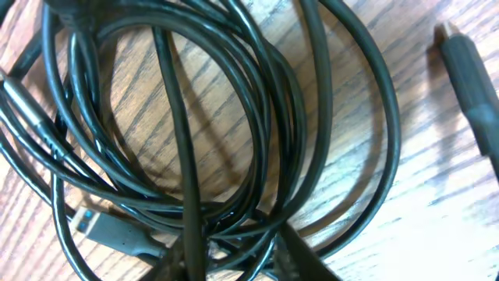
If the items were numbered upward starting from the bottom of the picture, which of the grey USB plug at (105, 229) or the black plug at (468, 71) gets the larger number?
the black plug

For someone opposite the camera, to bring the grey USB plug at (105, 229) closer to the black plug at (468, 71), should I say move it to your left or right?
left

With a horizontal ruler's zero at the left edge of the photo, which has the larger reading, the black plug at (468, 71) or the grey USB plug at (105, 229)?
the black plug

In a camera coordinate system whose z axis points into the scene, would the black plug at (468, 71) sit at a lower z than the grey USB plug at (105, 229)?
yes

